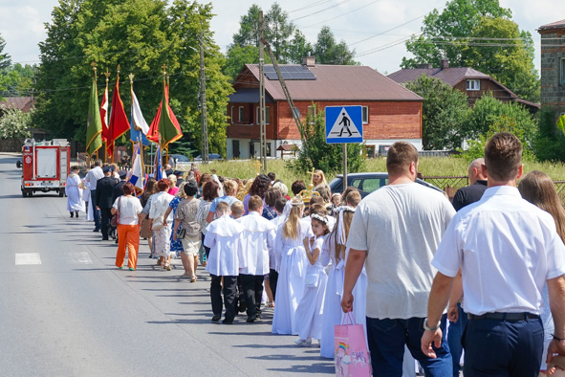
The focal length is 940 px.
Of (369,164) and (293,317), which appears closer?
(293,317)

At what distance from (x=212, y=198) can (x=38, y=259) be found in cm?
681

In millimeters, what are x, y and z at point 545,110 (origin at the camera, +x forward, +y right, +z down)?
(50236, 14027, -4160)

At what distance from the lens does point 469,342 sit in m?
4.88

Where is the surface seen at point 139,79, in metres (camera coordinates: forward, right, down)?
(60.68, -9.33, -7.06)

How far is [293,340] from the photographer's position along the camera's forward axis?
34.9 ft

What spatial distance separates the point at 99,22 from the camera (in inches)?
2592

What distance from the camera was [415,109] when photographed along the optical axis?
233 feet

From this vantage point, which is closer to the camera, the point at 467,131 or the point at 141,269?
the point at 141,269

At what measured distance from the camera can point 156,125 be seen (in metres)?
30.0

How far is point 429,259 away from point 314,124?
26297 mm

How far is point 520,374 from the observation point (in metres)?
4.81

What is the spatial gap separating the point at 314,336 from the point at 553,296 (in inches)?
215

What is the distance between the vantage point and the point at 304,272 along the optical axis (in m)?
10.9

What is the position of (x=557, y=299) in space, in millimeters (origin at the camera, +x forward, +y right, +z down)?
(4871, 1422, 570)

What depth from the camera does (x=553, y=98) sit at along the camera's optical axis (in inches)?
1995

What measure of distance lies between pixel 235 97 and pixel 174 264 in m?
59.2

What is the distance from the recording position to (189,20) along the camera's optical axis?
61399mm

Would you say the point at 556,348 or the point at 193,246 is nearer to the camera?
the point at 556,348

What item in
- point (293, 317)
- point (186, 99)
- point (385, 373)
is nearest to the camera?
point (385, 373)

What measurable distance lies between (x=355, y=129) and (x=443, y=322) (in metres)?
6.30

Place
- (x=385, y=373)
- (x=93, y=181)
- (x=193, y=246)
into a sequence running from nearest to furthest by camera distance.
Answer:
(x=385, y=373)
(x=193, y=246)
(x=93, y=181)

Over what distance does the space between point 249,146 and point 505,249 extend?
72.1m
